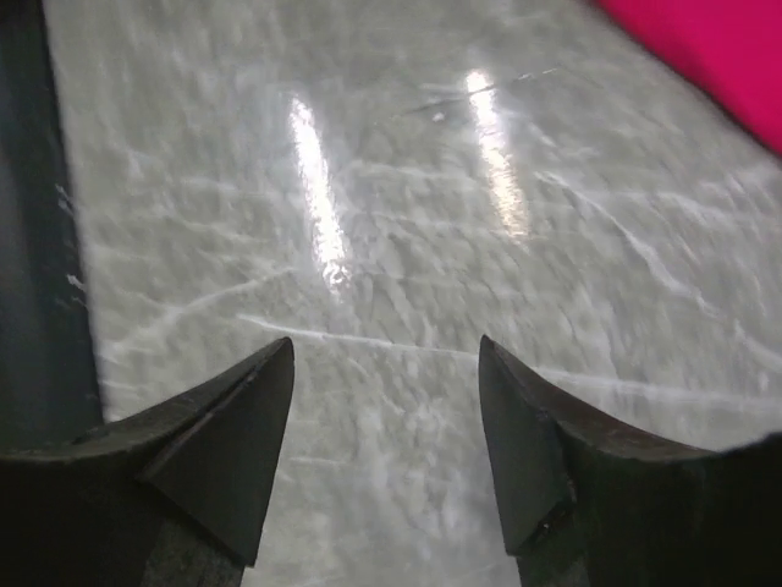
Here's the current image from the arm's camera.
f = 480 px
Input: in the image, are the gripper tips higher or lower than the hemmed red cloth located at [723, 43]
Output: lower
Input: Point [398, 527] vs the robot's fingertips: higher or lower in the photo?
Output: lower
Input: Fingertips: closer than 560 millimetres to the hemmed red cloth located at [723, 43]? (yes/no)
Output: yes
